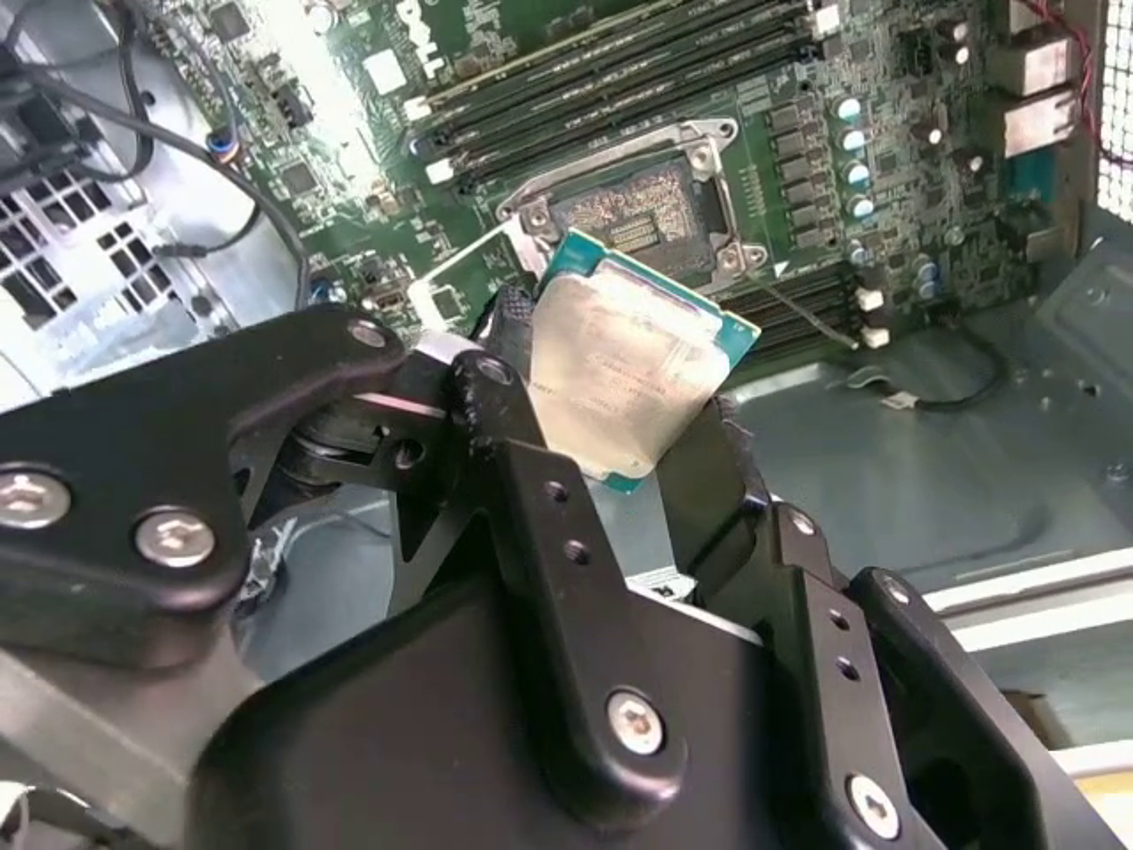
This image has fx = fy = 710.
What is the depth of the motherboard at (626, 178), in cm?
28.5
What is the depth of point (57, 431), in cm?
6.3
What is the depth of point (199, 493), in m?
0.07
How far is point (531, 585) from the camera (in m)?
0.07
